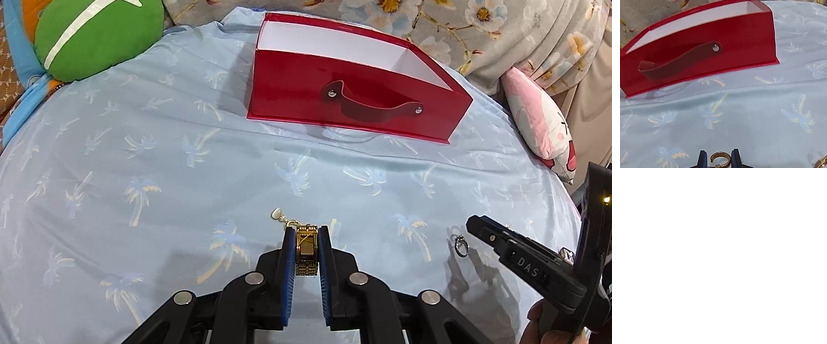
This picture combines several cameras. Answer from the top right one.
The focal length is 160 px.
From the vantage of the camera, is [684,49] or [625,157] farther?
[684,49]

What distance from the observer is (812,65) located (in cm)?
23.1

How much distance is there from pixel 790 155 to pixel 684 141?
4.61 inches

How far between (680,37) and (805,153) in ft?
0.746

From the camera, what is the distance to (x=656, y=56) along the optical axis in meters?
0.250

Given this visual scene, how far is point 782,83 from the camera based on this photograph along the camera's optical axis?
205mm

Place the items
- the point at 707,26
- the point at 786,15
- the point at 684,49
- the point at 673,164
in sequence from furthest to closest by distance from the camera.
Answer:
the point at 786,15
the point at 684,49
the point at 707,26
the point at 673,164

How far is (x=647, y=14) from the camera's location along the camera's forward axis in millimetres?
549

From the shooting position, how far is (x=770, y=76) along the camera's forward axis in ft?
0.755

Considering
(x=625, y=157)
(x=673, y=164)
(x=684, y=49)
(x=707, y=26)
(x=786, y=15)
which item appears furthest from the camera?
(x=786, y=15)

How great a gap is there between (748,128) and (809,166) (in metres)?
0.076

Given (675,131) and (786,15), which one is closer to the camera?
(675,131)

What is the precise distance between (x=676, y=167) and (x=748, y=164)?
7.6cm

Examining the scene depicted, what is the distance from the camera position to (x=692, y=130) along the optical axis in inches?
7.04

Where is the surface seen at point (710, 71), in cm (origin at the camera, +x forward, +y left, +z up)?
(27.3, 2.3, 2.3)

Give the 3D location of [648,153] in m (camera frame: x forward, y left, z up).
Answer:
(0.165, 0.096, -0.083)

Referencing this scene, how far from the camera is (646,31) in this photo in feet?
1.420

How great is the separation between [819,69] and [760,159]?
0.179m

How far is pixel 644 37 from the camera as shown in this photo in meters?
0.416

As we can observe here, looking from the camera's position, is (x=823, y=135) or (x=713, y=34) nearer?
(x=823, y=135)

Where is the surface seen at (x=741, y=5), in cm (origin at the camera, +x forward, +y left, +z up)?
(41.4, -5.3, 23.2)

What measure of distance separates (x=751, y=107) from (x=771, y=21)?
0.133 m

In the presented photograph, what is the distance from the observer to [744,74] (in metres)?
0.249
